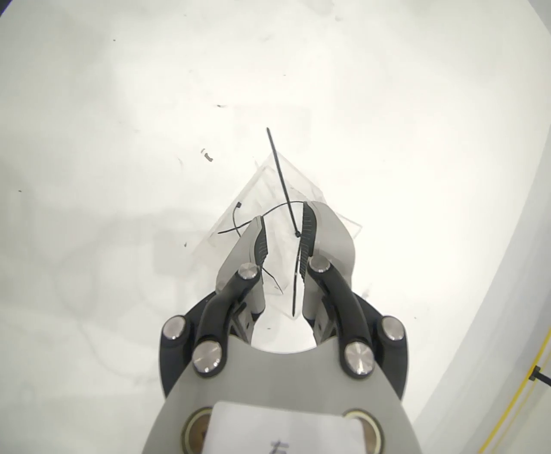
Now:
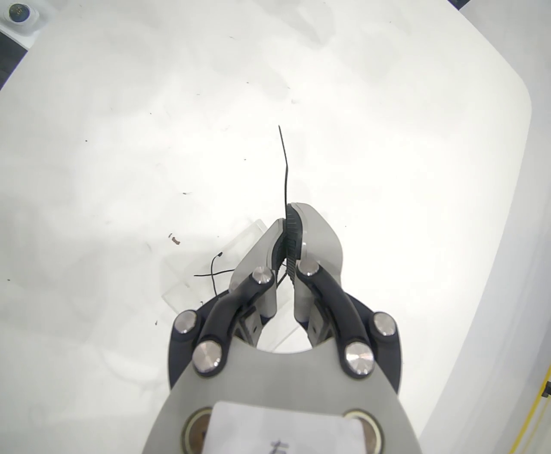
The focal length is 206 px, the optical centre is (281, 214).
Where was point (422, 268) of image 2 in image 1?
[458, 213]
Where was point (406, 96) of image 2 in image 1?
[451, 30]
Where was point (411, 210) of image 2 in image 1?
[452, 150]
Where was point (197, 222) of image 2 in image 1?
[233, 137]
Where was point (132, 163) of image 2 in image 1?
[164, 65]
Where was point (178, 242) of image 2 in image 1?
[211, 159]
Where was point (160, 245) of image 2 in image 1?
[192, 160]
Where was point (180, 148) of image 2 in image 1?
[217, 53]
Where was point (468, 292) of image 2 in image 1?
[498, 242]
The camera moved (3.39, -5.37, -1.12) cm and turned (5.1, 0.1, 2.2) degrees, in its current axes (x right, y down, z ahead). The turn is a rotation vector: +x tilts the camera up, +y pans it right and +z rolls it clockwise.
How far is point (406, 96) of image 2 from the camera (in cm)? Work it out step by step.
Same point in image 1: (451, 30)
Lens distortion: too large to triangulate
Depth ≈ 24.4 cm
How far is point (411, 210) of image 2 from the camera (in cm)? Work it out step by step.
Same point in image 1: (452, 150)
Lens distortion: small
With the camera's turn undone = (452, 150) rotated by (-5.1, -0.1, -2.2) degrees = (445, 163)
Disparity in y = 163 − 210 = -47 px
Pixels from centre = 163 − 214 = -51 px
Depth = (focal length × move down − pixels from centre × move ahead) ÷ disparity = (206 × (-5.37) − (-51) × (-1.12)) ÷ (-47) = (-1106.22 − 57.12) ÷ (-47) = -1163.34 ÷ (-47) = 24.8 cm
